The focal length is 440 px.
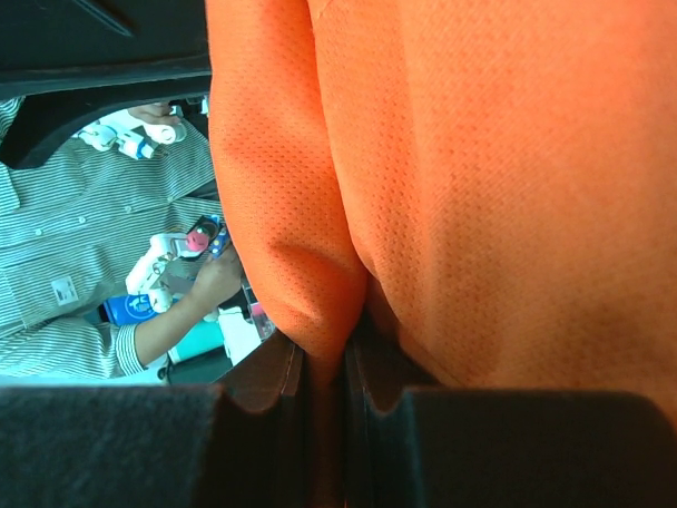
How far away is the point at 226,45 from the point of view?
96 mm

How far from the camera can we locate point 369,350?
0.10 m

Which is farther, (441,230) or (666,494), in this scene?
(441,230)

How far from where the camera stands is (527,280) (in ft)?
0.25

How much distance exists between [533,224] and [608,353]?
0.02 m

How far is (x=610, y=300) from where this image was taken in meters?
0.07

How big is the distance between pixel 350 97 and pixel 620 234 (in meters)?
0.06

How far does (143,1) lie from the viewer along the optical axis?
10.9cm

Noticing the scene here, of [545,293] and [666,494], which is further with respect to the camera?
[545,293]

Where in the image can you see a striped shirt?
[43,261]

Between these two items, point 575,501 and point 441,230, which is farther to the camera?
point 441,230

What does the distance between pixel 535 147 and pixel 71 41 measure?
0.367 ft

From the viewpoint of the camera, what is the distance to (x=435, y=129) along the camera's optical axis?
7.9 centimetres

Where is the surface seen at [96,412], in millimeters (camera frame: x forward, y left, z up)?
(33, 18, -12)

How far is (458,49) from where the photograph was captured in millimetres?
74

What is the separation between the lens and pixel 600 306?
7.0 cm

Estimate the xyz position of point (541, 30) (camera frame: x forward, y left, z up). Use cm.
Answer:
(6.7, -3.1, 3.4)

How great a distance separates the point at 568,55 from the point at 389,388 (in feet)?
0.20
